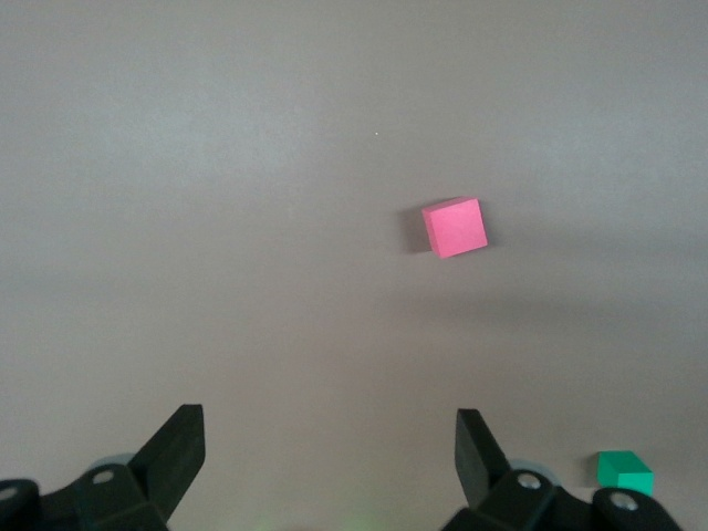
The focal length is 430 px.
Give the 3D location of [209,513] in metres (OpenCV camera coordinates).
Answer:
(-0.232, 0.383, 0.668)

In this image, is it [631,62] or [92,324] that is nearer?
[631,62]

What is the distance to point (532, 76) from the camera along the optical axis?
0.536 metres

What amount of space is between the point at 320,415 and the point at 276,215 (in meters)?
0.299

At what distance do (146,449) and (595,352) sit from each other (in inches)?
25.14

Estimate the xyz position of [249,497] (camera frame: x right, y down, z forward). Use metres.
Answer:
(-0.168, 0.353, 0.661)

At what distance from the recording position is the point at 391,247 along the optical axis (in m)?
0.581

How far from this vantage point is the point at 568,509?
10.1cm

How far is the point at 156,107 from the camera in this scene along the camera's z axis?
1.787 feet

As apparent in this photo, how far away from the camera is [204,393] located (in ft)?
2.054

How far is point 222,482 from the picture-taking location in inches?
25.85

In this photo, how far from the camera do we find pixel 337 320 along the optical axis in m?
0.602

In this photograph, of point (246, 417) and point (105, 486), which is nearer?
point (105, 486)

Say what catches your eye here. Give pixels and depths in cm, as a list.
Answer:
- green cube [624, 470]: 60.5 cm
- pink cube [455, 226]: 51.7 cm

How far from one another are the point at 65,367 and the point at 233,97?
45.6 cm

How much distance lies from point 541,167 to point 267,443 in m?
0.552

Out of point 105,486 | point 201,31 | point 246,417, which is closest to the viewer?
point 105,486

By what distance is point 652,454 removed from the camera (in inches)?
25.38
